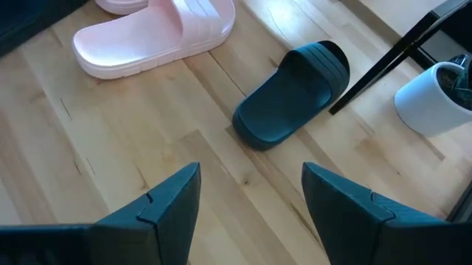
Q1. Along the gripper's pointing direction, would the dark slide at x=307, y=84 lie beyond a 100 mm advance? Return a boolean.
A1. true

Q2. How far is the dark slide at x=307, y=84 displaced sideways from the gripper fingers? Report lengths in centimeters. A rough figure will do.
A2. To be in line with the dark slide at x=307, y=84, the fingertips should slide 9 cm right.

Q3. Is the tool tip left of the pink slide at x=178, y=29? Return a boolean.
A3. false

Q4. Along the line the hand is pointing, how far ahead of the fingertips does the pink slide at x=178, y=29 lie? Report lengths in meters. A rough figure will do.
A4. For the fingertips to be even with the pink slide at x=178, y=29, the arm must advance 0.29 m.

